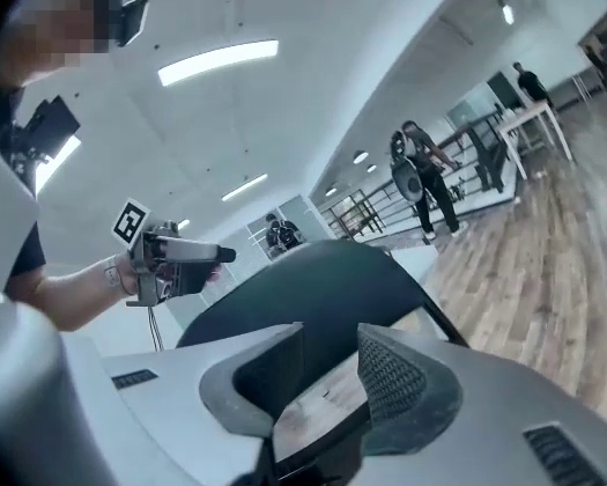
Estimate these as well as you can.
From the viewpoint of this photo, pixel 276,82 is 2.47 m away.
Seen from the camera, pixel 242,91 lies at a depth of 2.36 m.
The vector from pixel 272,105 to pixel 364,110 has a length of 1.90 m.
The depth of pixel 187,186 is 3.79 m.
